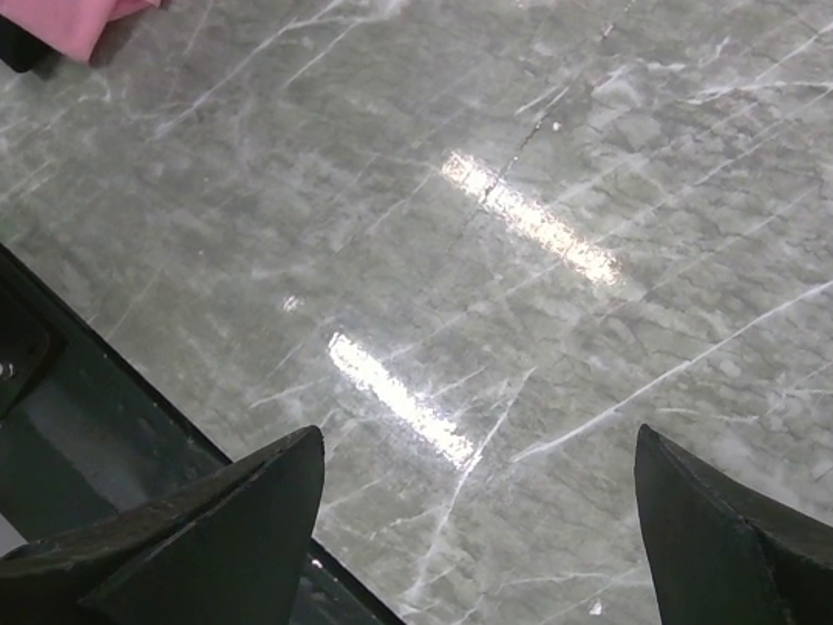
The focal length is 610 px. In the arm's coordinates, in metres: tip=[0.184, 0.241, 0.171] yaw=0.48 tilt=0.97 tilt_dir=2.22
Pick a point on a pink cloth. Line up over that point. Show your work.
Pink cloth: pixel (71, 37)
Going straight down, the gripper lands at: (565, 429)
Gap right in the image: about -0.294 m
Gap up in the image: about 0.233 m
Image right, in the arm's axes = (cos(yaw), sin(yaw)) = (cos(0.48), sin(0.48)) = (0.887, 0.462)
Image up, in the arm's axes = (-sin(yaw), cos(yaw)) = (-0.462, 0.887)
Move = gap right * image right + gap up * image up = -0.294 * (0.887, 0.462) + 0.233 * (-0.462, 0.887) = (-0.368, 0.071) m
New position = tip + move = (0.184, 0.241) + (-0.368, 0.071) = (-0.184, 0.312) m
Length of the move = sqrt((-0.368)^2 + 0.071^2) = 0.375 m
Lined up already (within 0.02 m)? 0.375 >= 0.02, so no
